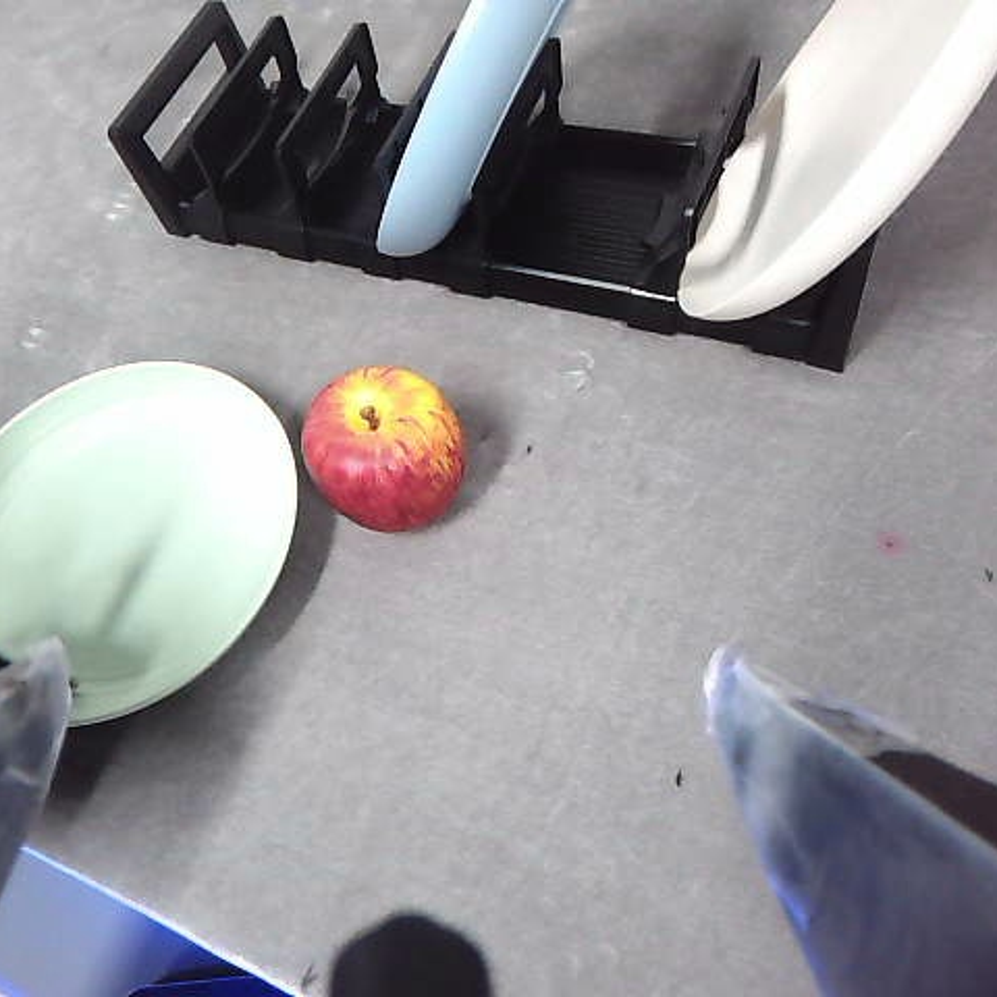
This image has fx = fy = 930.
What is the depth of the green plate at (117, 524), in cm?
46.4
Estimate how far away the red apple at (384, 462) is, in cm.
42.0
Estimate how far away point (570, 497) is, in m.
0.44
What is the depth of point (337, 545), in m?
0.45
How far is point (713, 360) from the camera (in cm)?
45.3
